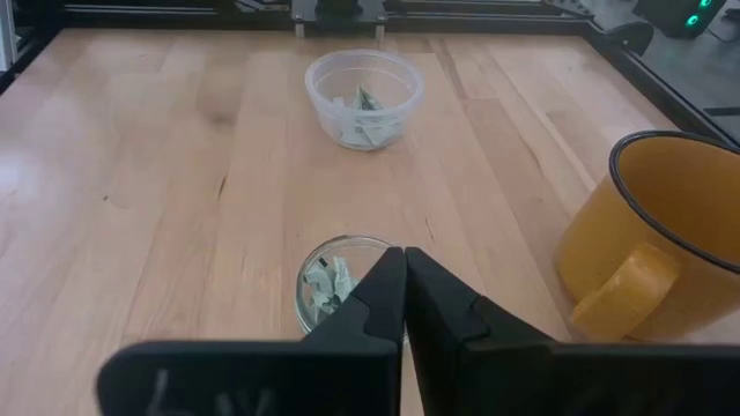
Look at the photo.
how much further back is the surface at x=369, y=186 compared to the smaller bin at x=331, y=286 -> It's 11.4 centimetres farther away.
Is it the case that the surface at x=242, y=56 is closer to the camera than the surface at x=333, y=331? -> No
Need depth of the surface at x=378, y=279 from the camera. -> Approximately 8.3 centimetres.
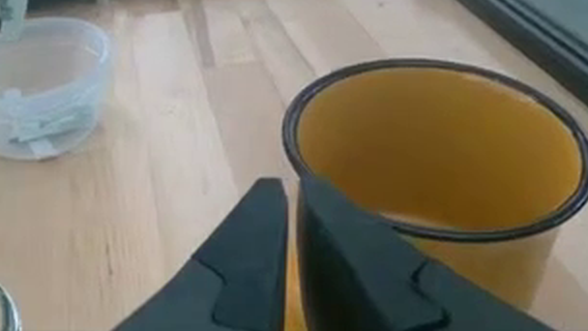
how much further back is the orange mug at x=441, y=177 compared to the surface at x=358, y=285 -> It's 22.1 centimetres farther away.
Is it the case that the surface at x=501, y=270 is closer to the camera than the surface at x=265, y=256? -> No
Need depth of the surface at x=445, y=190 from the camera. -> Approximately 29.6 centimetres.
